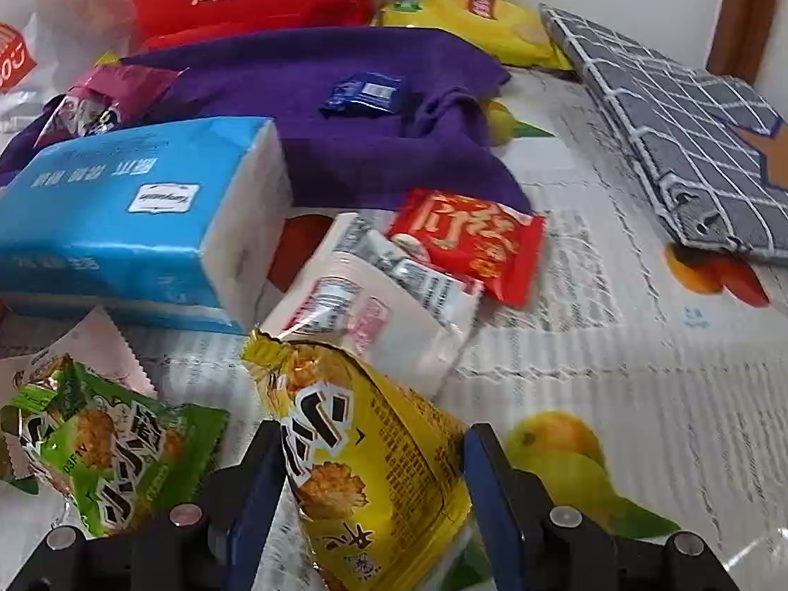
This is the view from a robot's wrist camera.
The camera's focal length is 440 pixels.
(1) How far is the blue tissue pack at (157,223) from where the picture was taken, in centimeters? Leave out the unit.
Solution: 13.2
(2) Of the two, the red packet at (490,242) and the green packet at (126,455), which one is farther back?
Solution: red packet
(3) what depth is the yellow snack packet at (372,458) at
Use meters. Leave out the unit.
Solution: 0.093
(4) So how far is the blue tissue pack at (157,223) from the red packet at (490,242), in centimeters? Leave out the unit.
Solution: 12.8
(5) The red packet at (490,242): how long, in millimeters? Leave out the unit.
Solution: 65
